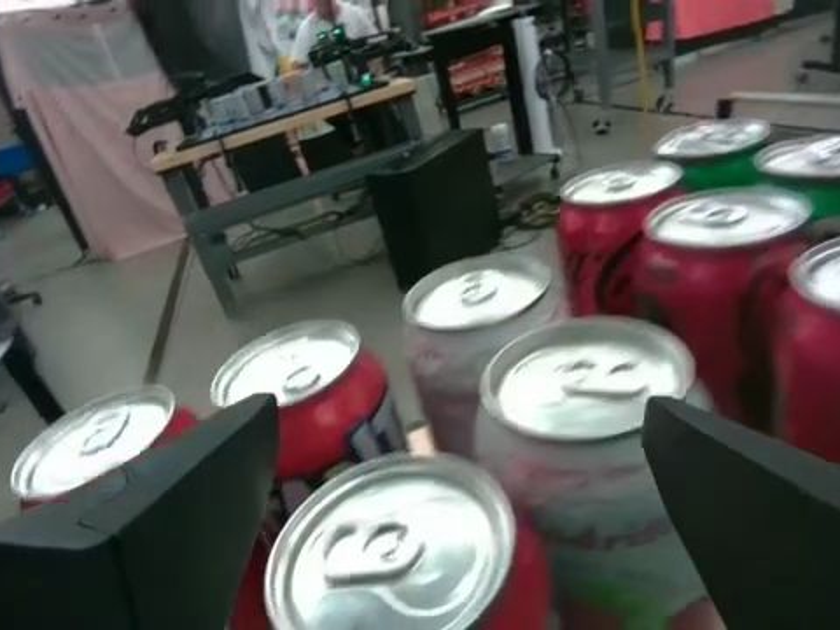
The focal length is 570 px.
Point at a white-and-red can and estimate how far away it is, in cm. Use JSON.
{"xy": [489, 296], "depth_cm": 20.7}
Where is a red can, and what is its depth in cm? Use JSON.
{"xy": [723, 244], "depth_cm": 19.4}
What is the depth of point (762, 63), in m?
4.076
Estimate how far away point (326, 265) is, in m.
3.085
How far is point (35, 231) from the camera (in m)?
5.313
